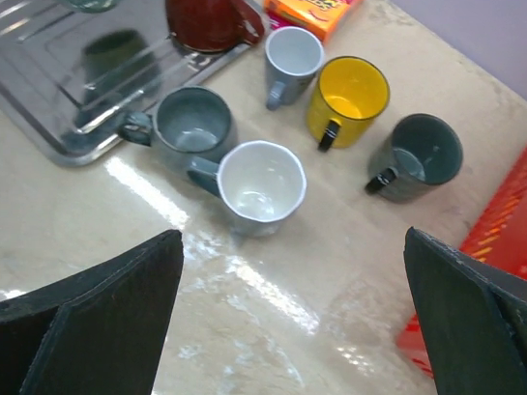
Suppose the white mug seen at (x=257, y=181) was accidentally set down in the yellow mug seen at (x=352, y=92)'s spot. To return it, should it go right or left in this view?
left
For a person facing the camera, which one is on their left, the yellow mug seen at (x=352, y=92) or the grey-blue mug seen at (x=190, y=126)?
the yellow mug
